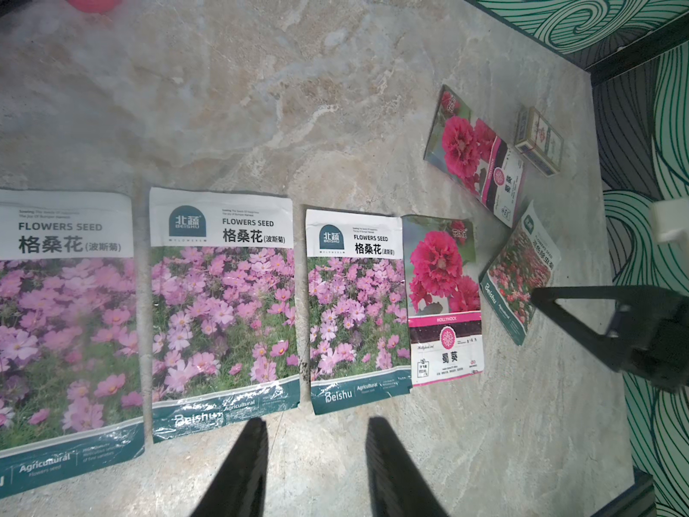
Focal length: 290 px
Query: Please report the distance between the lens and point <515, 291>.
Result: ~42.2 cm
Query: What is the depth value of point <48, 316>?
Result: ~16.6 cm
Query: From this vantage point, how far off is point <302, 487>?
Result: ~24.3 cm
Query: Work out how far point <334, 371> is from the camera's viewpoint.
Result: ~26.2 cm
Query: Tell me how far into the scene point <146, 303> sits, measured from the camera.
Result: ~19.7 cm
